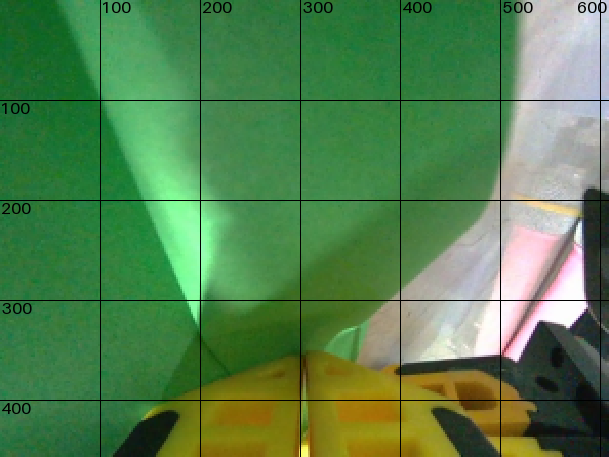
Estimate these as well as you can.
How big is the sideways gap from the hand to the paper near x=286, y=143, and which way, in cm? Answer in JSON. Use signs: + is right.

{"right_cm": -0.3}

